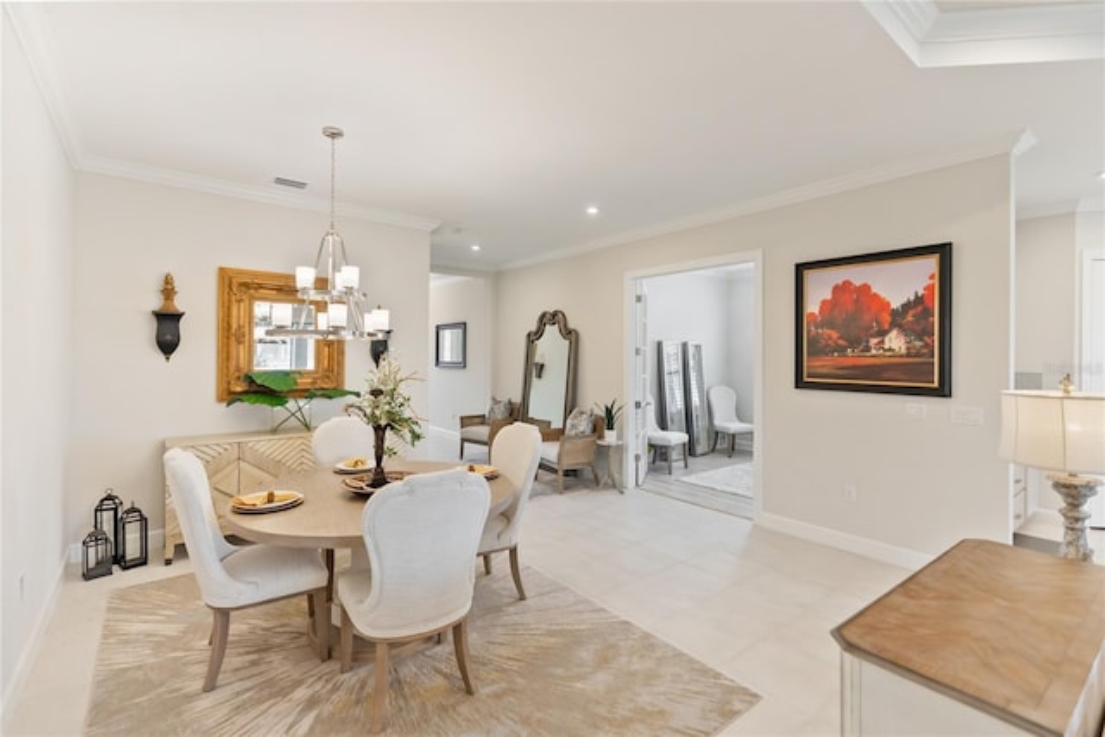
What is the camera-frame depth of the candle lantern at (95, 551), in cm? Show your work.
Opposite edges: (95, 529), (97, 578)
True size parallel to the image plane ~ 31.5 cm
Apparent size = sqrt((97 - 95)**2 + (578 - 529)**2) = 49 px
Focal length ~ 530 px
Distance = focal length * true size / apparent size = 530 * 31.5 / 49 = 340.7 cm
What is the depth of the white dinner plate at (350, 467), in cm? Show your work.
Opposite edges: (333, 469), (372, 463)
True size parallel to the image plane ~ 23.4 cm
Apparent size = sqrt((372 - 333)**2 + (469 - 463)**2) = 39 px
Distance = focal length * true size / apparent size = 530 * 23.4 / 39 = 318.0 cm
